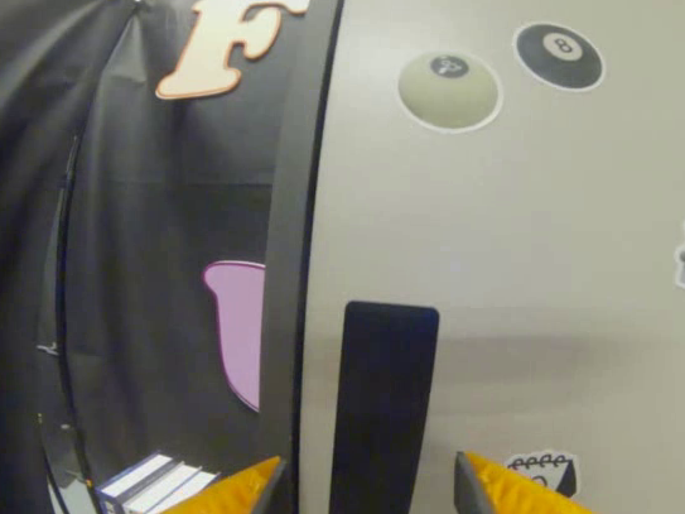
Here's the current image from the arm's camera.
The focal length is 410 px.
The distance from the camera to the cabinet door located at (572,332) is 13.0 cm.
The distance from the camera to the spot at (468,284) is 13.5 cm.
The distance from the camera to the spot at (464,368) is 14.3 cm.
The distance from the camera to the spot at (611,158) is 12.8 cm.
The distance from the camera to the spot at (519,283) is 13.1 cm.
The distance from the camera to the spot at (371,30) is 14.7 cm.
